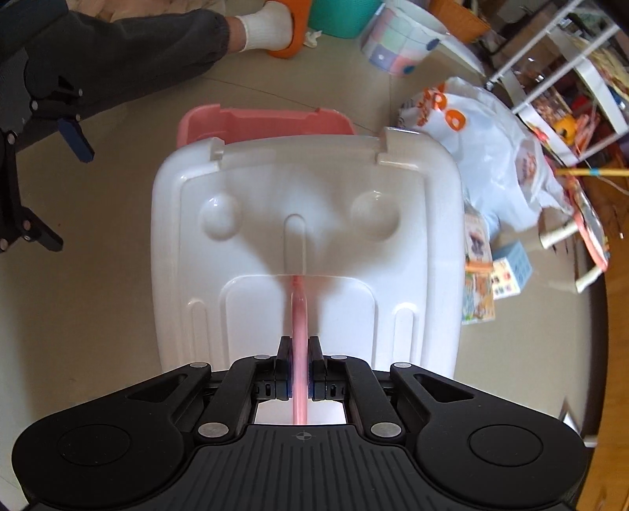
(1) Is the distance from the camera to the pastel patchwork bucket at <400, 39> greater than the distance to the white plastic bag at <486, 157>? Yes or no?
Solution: Yes.
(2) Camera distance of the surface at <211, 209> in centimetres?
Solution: From the look of it, the surface at <211, 209> is 14 cm from the camera.
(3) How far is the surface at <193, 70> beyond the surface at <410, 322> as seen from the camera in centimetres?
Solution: The extra depth of the surface at <193, 70> over the surface at <410, 322> is 23 cm.
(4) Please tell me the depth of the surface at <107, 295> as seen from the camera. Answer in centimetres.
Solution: The camera sees the surface at <107, 295> at a depth of 32 cm.
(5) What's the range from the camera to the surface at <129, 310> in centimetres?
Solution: The surface at <129, 310> has a depth from the camera of 32 cm.
